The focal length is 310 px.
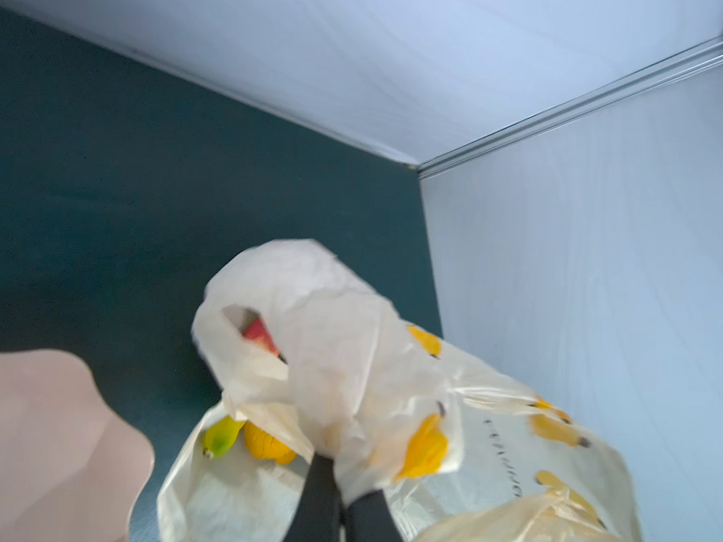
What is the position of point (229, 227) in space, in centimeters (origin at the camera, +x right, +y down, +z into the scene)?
(-17.3, -5.3, 39.6)

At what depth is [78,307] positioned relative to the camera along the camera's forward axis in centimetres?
27.2

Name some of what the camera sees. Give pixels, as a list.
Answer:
- plastic bag (495, 456)

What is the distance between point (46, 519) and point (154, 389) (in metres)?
0.109

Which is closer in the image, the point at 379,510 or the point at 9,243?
the point at 379,510

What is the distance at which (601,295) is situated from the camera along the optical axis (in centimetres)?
62.7

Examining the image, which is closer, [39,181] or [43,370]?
[43,370]

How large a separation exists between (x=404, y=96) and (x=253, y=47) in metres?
0.253

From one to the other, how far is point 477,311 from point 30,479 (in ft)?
2.504

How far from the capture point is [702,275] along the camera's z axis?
543 millimetres

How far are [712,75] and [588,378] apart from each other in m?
0.515

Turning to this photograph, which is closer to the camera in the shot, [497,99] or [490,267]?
[497,99]

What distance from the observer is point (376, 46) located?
401 millimetres

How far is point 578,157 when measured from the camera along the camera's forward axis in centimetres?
64.5

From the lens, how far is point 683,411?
0.560 meters

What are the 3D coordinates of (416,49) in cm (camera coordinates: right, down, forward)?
(7.3, -27.8, 42.0)

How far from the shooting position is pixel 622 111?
1.978ft

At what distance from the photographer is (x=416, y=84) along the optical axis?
0.494m
